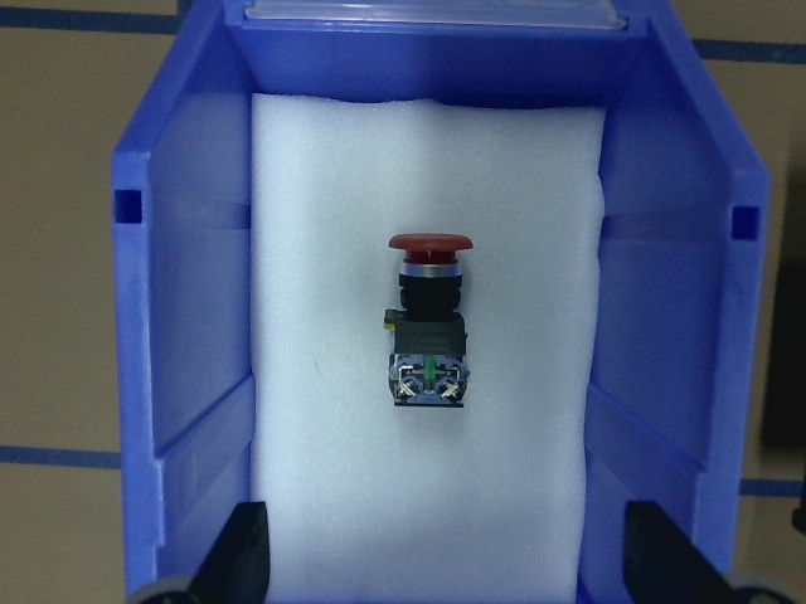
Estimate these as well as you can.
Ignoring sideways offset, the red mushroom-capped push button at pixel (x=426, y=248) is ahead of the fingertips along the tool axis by 10 centimetres.
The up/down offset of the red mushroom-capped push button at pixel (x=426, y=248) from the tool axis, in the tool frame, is 7 centimetres up.
